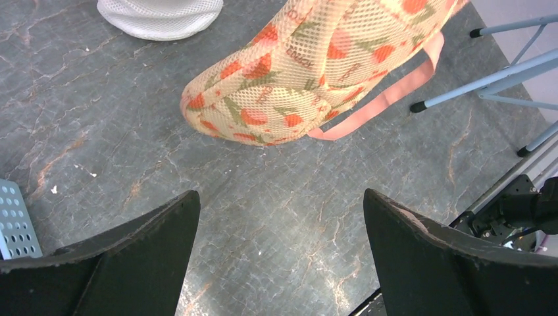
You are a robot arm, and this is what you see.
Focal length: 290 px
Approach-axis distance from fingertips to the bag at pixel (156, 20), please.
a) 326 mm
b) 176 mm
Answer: a
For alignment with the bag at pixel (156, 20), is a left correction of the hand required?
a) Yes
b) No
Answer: a
